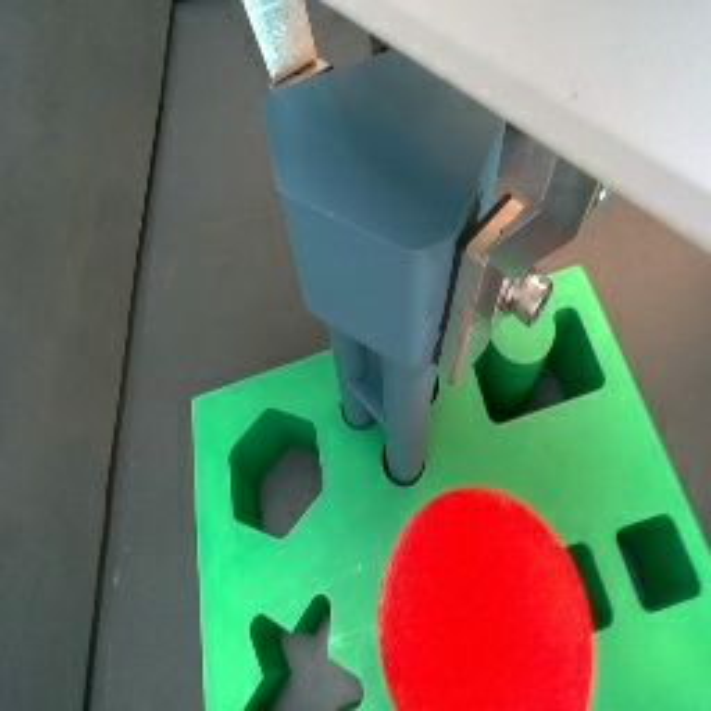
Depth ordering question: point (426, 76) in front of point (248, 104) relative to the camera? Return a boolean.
True

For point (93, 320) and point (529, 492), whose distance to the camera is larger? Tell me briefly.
Point (93, 320) is more distant.

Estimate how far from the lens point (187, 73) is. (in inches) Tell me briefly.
17 inches or so.

